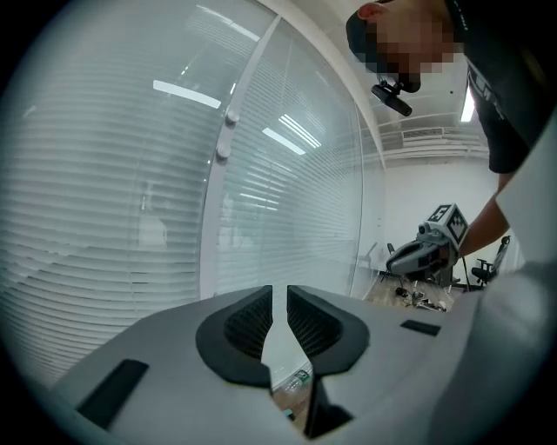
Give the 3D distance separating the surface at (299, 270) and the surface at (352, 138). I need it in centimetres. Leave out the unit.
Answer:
105.9
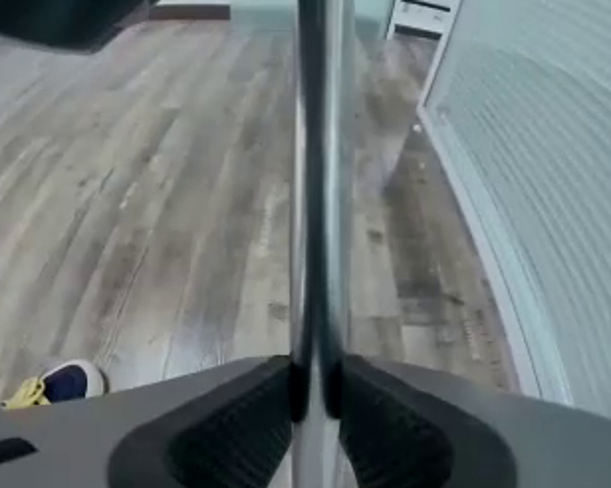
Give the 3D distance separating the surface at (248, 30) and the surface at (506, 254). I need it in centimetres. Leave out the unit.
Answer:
165.4
